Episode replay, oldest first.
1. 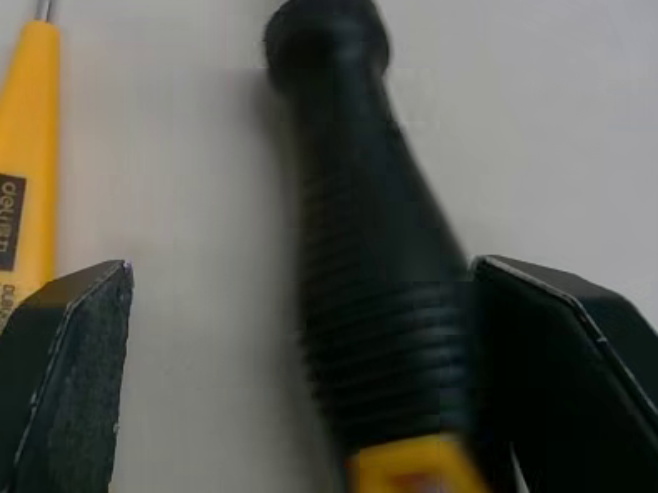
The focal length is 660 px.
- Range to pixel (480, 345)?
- approx. 0.087 m
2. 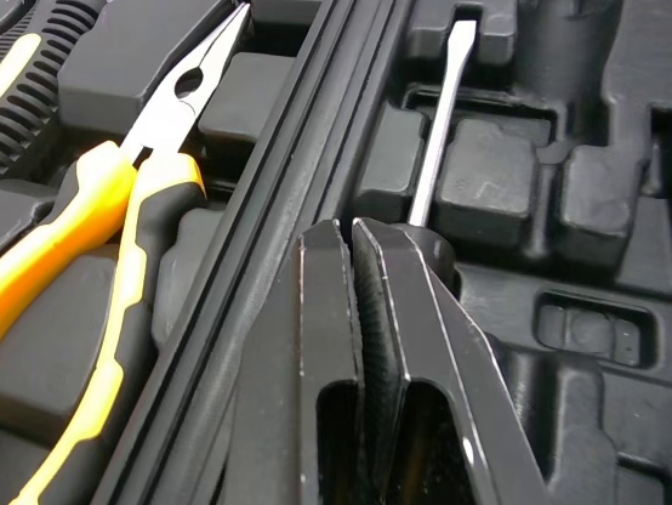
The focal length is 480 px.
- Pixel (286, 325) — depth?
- approx. 0.065 m
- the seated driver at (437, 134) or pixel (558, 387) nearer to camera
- pixel (558, 387)
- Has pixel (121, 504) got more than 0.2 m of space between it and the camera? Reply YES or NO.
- NO
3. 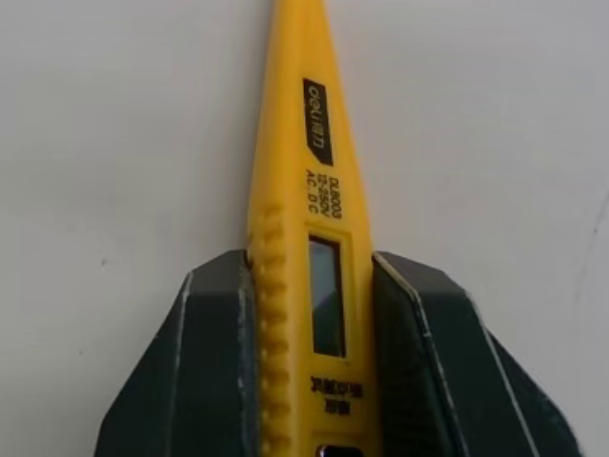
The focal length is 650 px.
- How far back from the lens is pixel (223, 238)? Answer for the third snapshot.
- approx. 0.094 m
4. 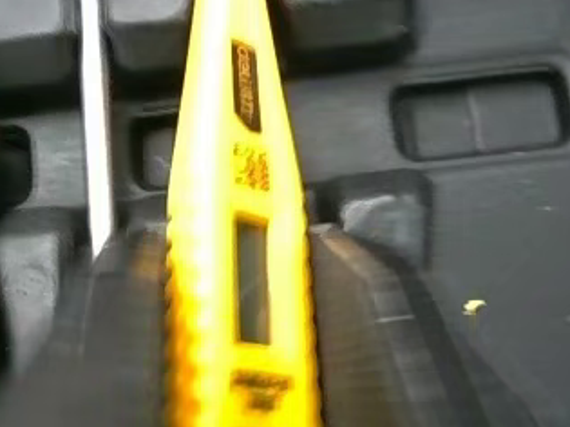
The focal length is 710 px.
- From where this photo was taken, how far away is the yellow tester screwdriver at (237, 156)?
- approx. 0.097 m
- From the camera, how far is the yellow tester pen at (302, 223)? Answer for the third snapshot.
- approx. 0.088 m
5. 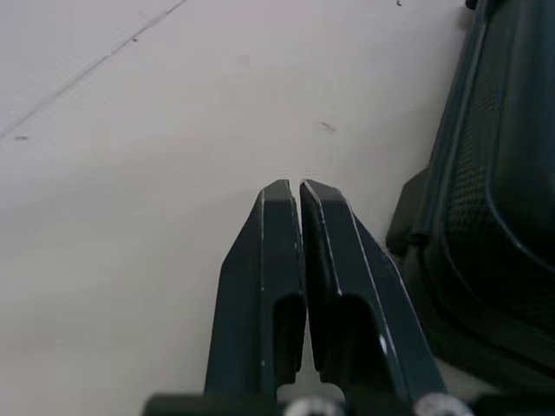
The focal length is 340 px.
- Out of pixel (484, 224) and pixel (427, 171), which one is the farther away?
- pixel (427, 171)
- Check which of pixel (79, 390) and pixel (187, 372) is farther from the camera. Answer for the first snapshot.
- pixel (187, 372)
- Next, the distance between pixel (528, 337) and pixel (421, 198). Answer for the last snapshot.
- approx. 0.041 m
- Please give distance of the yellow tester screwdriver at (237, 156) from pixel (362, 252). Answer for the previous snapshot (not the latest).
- approx. 0.022 m
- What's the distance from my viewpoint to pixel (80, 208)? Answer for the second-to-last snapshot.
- approx. 0.115 m
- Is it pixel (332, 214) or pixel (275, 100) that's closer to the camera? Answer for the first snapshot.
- pixel (332, 214)
